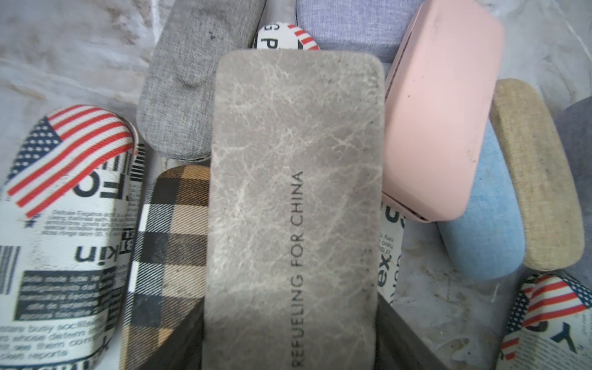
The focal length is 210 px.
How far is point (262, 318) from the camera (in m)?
0.068
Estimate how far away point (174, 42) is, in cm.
14.4
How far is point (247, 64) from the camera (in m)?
0.074
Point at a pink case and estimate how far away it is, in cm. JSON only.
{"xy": [442, 75], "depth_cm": 13.8}
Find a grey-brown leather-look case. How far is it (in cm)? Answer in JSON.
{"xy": [297, 180], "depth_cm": 7.1}
